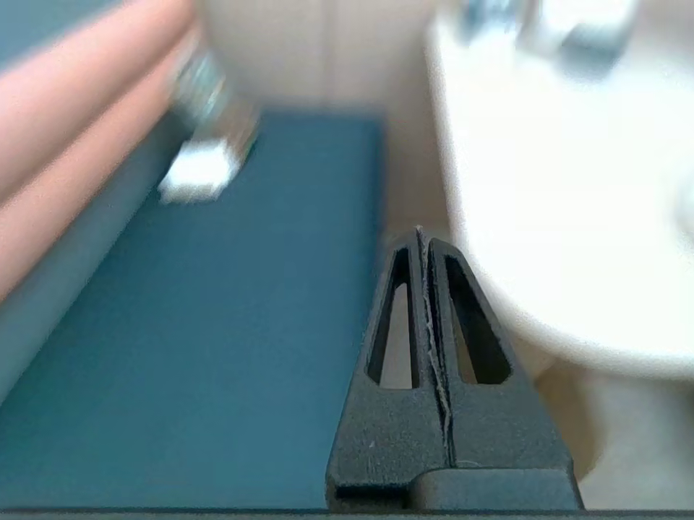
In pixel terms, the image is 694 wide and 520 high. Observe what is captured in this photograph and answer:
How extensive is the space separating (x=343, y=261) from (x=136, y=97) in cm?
47.5

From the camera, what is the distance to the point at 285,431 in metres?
0.621

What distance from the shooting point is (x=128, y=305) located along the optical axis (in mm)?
785

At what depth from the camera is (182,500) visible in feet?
1.826

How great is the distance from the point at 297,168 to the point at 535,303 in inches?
31.67

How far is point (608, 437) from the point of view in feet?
3.566

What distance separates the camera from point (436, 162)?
1537mm

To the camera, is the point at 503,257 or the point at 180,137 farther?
the point at 180,137

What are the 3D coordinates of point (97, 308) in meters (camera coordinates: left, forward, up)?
(0.399, 0.779, -0.077)

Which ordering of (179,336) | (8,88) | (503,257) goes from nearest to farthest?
(503,257)
(8,88)
(179,336)

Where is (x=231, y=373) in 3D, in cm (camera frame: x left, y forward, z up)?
(16.5, 68.8, -16.3)

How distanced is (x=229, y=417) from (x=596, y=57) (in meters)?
0.977

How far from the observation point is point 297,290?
81.9 cm

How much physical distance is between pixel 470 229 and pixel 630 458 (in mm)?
899

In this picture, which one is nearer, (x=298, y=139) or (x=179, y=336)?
(x=179, y=336)

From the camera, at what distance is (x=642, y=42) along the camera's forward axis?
1.092m

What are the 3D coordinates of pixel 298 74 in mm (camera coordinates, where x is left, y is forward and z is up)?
(141, 1395, 547)

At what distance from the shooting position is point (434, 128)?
1.462m

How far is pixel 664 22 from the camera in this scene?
46.75 inches

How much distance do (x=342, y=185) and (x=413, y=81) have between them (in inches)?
20.30

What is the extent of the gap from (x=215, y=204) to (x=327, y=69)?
0.616 metres

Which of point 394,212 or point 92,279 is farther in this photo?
point 394,212

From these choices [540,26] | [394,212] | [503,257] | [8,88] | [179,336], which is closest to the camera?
[503,257]
